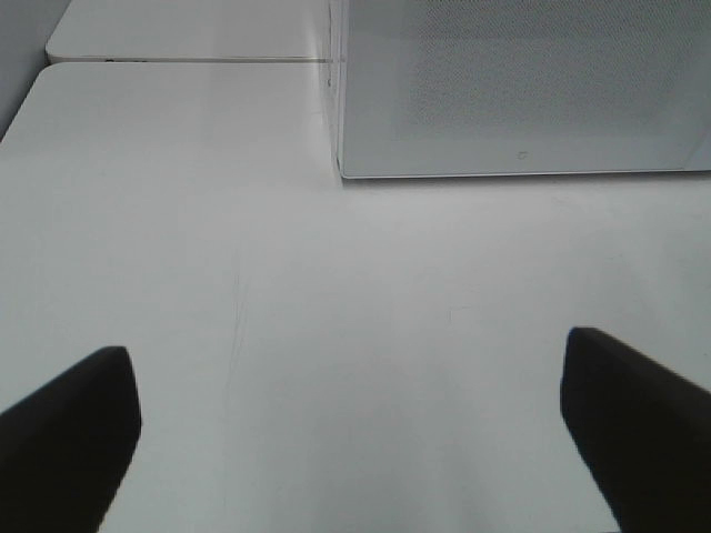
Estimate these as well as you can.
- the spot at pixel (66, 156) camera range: 56.6cm.
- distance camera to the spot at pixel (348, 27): 42.0cm.
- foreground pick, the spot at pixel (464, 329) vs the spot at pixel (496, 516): The spot at pixel (496, 516).
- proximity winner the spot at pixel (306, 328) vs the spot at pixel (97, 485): The spot at pixel (97, 485).
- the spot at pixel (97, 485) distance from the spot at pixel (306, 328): 33.2cm.
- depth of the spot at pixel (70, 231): 49.6cm.
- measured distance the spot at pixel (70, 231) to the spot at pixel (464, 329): 35.7cm.
